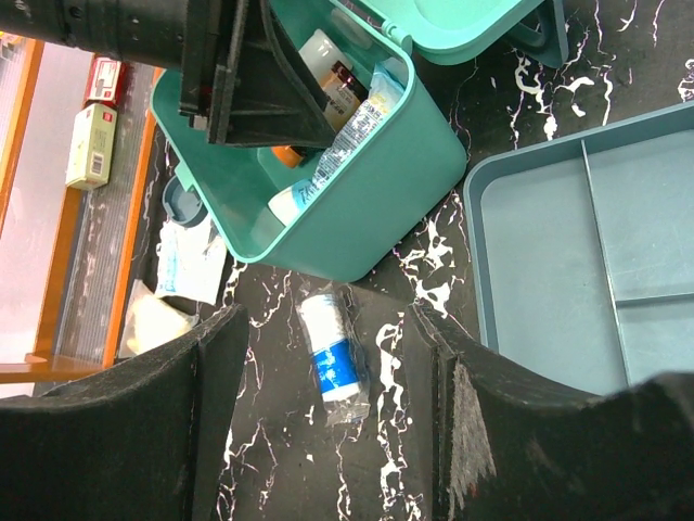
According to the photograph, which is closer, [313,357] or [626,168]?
[626,168]

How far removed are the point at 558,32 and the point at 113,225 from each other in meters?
0.556

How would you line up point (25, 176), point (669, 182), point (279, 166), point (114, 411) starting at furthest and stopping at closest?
point (25, 176) > point (279, 166) > point (669, 182) > point (114, 411)

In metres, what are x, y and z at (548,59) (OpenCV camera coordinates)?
(0.142, -0.146, 0.300)

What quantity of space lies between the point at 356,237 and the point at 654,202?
7.44 inches

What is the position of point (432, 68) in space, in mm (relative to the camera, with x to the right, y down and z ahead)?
(72, -168, 364)

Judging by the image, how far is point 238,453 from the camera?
15.71 inches

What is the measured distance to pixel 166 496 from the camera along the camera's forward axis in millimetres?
79

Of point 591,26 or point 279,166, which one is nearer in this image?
point 591,26

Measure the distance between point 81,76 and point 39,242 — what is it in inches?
10.07

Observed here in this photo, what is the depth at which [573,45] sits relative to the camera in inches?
12.03

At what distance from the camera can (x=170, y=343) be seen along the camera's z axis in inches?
4.05

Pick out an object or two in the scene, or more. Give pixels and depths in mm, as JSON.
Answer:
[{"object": "blue label", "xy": [338, 375], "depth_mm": 329}]

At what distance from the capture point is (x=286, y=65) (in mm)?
243

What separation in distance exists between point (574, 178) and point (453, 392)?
25.5 cm

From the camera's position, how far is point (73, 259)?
620 mm

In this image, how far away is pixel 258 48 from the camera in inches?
9.16

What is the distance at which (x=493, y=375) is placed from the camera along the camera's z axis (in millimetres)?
82
